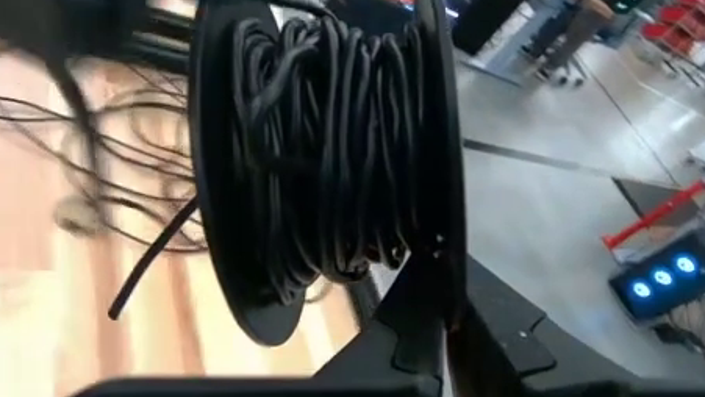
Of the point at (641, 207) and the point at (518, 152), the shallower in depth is the point at (518, 152).
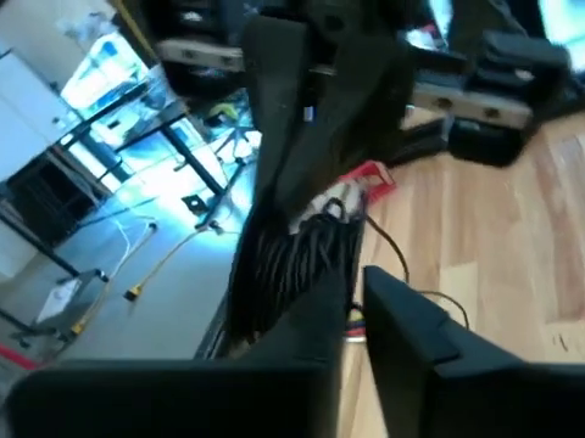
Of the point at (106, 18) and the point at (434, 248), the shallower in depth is the point at (434, 248).
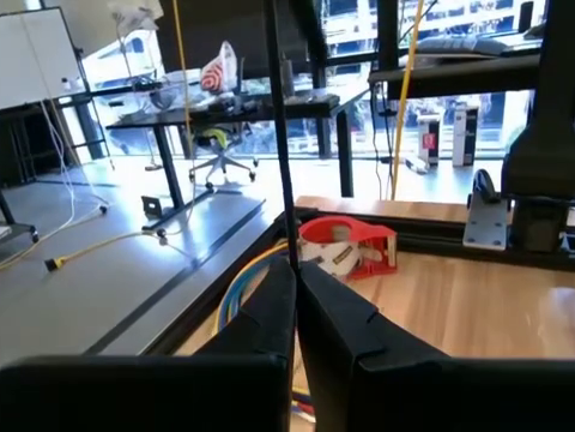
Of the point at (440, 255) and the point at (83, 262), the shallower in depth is the point at (440, 255).
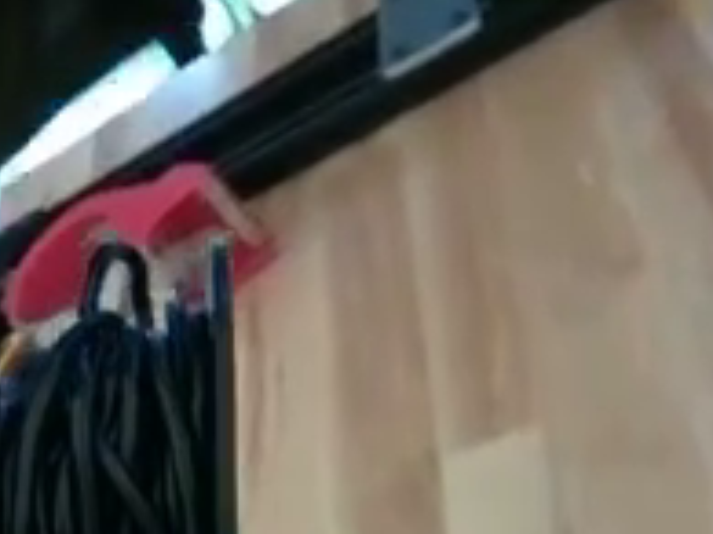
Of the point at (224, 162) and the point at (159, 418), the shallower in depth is the point at (159, 418).
